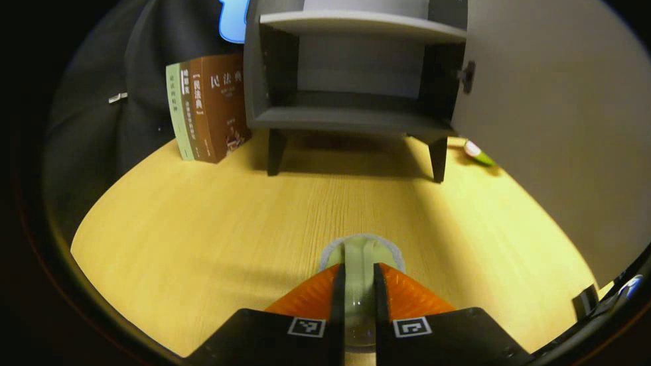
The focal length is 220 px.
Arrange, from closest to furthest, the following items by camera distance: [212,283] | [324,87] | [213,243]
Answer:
[212,283] < [213,243] < [324,87]

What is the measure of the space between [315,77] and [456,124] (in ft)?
1.279

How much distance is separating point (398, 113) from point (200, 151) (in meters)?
0.445

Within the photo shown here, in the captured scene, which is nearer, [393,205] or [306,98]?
[393,205]

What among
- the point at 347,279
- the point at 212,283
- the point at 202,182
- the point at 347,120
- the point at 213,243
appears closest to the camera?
the point at 347,279

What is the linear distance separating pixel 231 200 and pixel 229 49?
2.092 feet

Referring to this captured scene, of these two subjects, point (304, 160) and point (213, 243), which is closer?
point (213, 243)

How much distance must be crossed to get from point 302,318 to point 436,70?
0.490 meters

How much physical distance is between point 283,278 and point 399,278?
0.154 m

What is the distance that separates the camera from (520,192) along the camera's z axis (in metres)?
0.308

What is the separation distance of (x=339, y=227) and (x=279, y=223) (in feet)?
0.284

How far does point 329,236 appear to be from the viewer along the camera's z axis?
27.5 cm

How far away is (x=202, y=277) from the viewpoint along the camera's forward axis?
0.698 ft

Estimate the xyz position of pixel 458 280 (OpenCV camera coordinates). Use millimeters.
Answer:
(152, 139, 193)

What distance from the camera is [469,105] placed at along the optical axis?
23.4 cm

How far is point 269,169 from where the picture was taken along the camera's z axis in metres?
0.392

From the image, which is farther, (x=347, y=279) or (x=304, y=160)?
(x=304, y=160)

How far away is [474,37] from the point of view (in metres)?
0.178

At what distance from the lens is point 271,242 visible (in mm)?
268

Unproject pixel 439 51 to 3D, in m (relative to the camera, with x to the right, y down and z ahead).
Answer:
(0.230, -0.316, 0.317)

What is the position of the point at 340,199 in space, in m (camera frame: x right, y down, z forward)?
(0.024, 0.031, 0.336)

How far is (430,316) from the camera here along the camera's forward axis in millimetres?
65

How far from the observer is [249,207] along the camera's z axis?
32.7 centimetres
